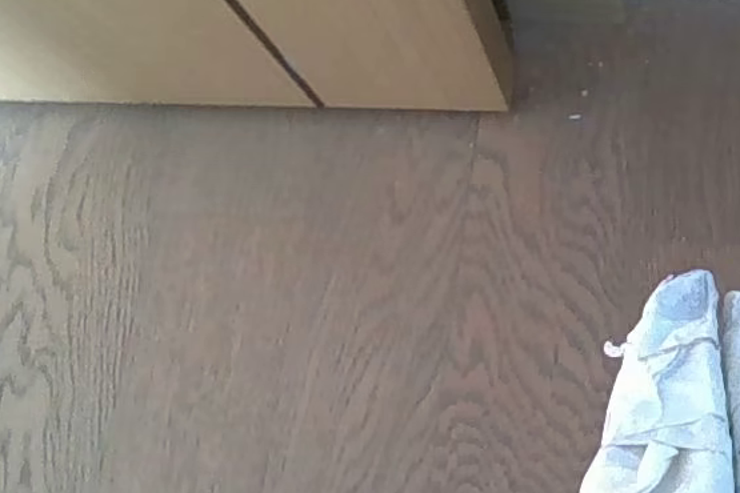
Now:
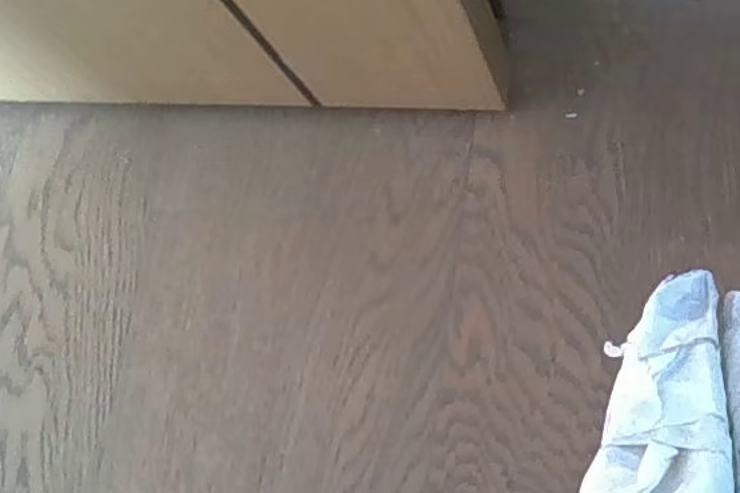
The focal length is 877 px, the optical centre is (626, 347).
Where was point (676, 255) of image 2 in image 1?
[678, 255]
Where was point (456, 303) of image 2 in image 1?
[459, 304]
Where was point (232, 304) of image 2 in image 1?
[235, 304]
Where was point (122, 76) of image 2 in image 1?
[125, 76]
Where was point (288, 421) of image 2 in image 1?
[291, 422]
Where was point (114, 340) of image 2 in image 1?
[116, 340]
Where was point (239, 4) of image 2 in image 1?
[243, 5]
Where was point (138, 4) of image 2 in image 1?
[142, 5]
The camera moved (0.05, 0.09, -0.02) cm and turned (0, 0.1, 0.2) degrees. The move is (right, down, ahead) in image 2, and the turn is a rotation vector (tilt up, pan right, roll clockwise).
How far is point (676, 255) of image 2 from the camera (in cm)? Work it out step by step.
In image 1: (678, 255)
Lens distortion: small
Corrected for the turn = (678, 255) rotated by (0, -0.1, -0.2) degrees = (676, 255)
Parallax in x = 676 - 676 = 0 px, too small to triangulate
Estimated depth ~ 68.0 cm
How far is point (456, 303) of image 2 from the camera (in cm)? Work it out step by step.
In image 1: (459, 304)
Lens distortion: small
Corrected for the turn = (459, 304) rotated by (0, -0.1, -0.2) degrees = (457, 305)
Parallax in y = 305 - 303 = 2 px, too small to triangulate
Estimated depth ~ 67.8 cm
